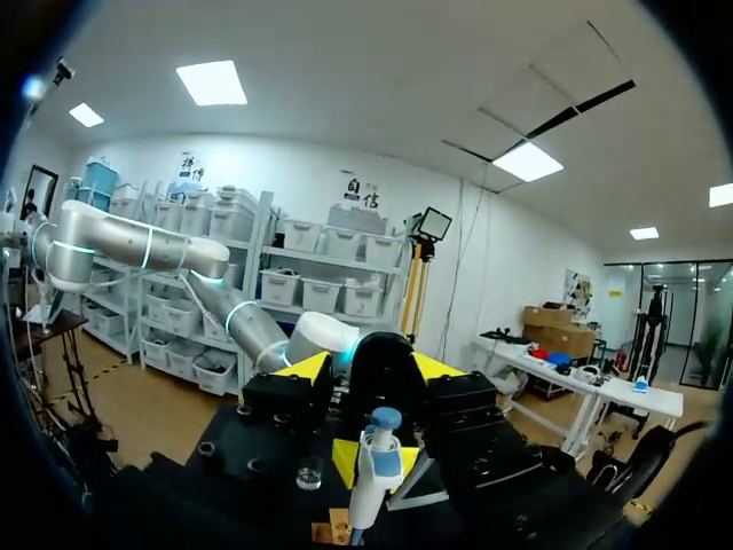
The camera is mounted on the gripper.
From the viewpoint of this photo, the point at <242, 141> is 7.0 ft away.
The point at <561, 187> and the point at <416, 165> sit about 6.1 ft from each other.
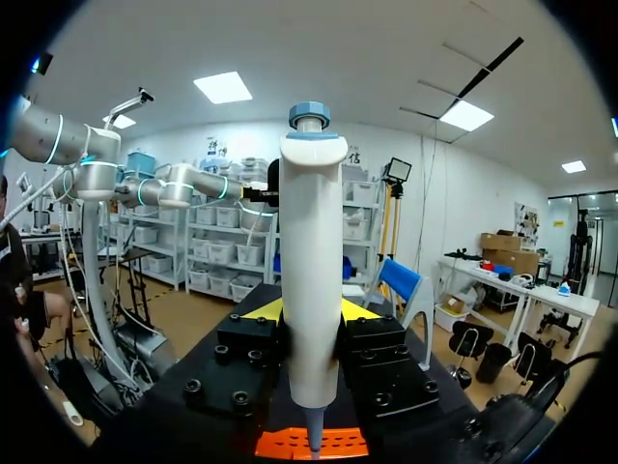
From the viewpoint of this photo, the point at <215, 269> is 8.3 ft away.
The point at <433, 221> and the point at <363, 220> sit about 4.5 ft from each other.
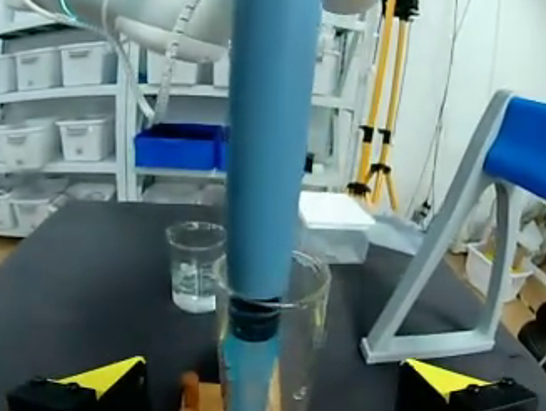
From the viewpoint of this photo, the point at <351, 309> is 1.3 ft away.
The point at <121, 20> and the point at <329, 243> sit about 1.2 ft from each other.
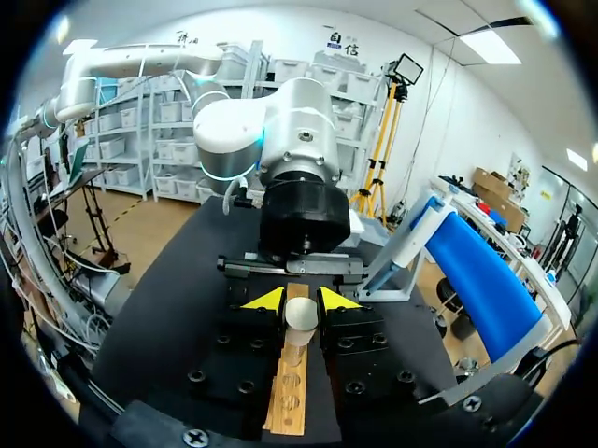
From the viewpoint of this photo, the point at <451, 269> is 0.6 ft away.
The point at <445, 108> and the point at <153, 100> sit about 11.7 ft from each other.
